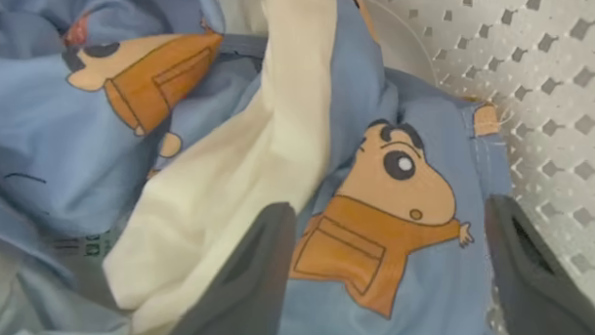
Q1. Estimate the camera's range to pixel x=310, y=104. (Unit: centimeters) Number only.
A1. 12.7

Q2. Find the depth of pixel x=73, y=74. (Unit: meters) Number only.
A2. 0.145

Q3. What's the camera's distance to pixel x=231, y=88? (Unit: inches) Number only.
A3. 6.1

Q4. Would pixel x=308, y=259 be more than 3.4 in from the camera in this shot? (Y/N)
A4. Y

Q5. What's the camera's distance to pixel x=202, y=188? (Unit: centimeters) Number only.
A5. 14.4

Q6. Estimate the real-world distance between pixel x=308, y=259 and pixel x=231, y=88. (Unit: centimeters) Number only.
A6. 6.2

